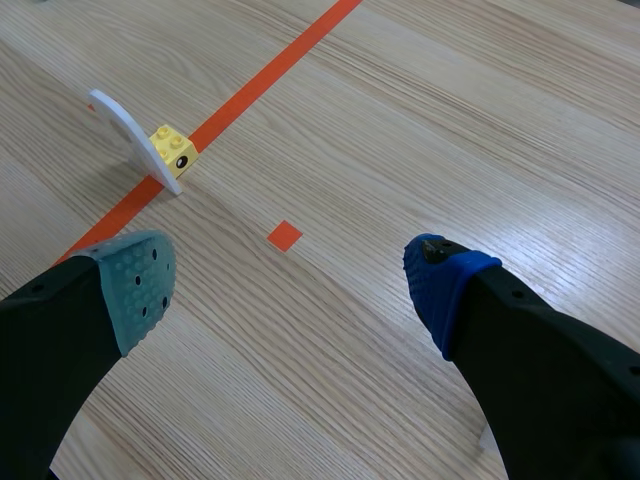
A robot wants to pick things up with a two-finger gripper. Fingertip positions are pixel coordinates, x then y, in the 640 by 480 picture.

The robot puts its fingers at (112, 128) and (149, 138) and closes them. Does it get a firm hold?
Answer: No

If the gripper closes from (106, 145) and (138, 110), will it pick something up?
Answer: Yes

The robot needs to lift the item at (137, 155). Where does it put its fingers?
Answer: [[114, 147], [147, 119]]

